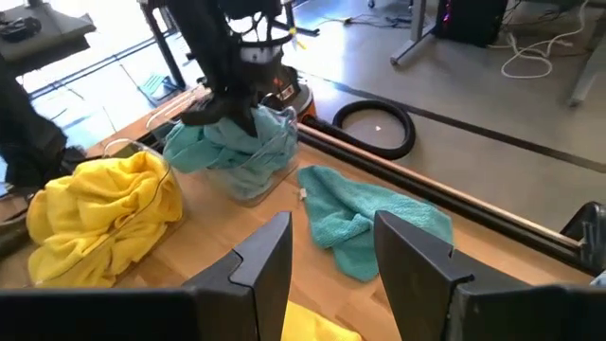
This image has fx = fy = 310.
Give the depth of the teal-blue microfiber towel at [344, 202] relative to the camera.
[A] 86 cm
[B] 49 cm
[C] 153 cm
B

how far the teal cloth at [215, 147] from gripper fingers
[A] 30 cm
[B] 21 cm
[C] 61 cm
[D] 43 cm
D

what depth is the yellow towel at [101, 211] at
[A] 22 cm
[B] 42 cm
B

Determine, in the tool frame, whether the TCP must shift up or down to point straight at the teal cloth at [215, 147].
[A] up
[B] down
B

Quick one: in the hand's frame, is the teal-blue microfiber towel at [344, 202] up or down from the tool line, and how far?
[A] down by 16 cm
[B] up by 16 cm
A

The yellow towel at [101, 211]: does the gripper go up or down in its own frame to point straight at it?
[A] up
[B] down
B

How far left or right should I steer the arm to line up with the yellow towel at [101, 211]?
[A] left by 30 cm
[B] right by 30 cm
A

